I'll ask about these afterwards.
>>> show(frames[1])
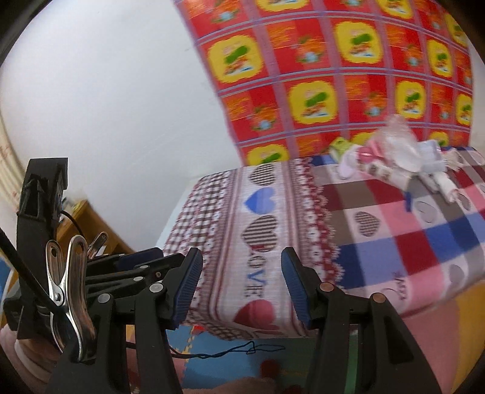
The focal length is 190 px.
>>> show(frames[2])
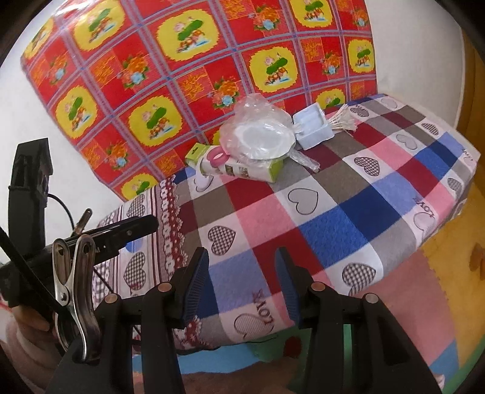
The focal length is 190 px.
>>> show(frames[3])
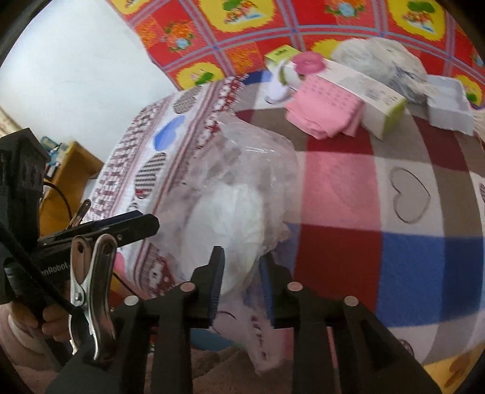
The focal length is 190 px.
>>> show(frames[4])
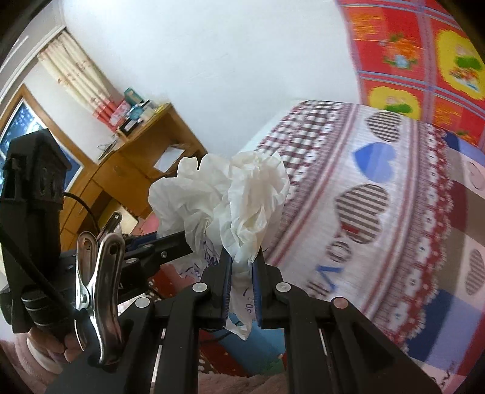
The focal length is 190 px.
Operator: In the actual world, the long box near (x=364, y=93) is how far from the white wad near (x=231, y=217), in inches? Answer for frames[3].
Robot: 7.1
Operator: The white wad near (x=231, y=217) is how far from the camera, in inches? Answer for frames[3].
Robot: 4.5
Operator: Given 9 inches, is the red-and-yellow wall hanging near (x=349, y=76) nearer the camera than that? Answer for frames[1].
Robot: No
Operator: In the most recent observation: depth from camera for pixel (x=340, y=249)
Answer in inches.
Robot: 7.2
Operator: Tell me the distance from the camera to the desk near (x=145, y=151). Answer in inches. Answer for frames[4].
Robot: 50.2
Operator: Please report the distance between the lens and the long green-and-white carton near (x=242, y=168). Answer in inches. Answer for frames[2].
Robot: 13.3
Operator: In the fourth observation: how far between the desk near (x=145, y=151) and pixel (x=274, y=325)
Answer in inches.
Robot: 59.4
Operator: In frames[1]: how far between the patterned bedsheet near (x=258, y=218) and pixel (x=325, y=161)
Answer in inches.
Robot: 9.3
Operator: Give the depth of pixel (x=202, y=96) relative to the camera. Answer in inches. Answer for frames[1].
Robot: 16.0
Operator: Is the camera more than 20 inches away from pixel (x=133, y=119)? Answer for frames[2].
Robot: No
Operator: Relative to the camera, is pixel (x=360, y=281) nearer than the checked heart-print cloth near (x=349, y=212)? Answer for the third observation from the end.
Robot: Yes
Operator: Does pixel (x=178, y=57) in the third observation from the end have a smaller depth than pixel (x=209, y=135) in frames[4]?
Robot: Yes
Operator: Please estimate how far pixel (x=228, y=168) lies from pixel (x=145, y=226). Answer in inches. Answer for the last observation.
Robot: 76.1
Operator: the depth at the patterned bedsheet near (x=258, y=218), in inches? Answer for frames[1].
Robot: 14.9
